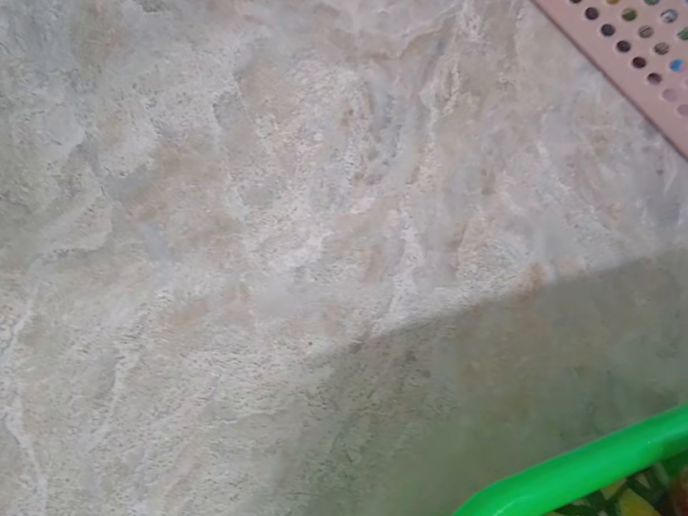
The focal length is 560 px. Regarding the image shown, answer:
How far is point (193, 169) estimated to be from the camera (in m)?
0.287

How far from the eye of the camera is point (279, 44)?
1.060 feet

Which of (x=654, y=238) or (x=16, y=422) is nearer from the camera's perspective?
(x=16, y=422)

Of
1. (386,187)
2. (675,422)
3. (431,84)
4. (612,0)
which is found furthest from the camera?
(612,0)

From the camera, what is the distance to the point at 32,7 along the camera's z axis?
10.63 inches

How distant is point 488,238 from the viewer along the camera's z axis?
35.6cm

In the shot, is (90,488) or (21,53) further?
(21,53)

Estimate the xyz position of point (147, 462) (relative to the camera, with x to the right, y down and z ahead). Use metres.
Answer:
(-0.094, 0.091, 0.246)

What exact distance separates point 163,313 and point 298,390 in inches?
3.11

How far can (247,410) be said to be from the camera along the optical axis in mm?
271

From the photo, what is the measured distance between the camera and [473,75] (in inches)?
14.85

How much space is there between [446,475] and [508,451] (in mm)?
44

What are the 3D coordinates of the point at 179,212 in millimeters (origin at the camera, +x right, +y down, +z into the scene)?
(-86, -21, 279)

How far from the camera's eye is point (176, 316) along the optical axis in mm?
266

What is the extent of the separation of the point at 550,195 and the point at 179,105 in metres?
0.239

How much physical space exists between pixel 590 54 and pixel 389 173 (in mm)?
179

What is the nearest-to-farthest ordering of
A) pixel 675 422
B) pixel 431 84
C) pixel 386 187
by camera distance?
pixel 675 422 → pixel 386 187 → pixel 431 84

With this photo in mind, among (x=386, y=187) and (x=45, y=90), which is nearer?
(x=45, y=90)

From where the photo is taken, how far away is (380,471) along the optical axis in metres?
0.294

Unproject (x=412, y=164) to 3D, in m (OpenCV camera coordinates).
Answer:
(0.037, -0.050, 0.344)

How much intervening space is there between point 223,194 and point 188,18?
93mm

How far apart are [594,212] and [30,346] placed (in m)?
0.351

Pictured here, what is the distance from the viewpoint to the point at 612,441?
0.239 metres
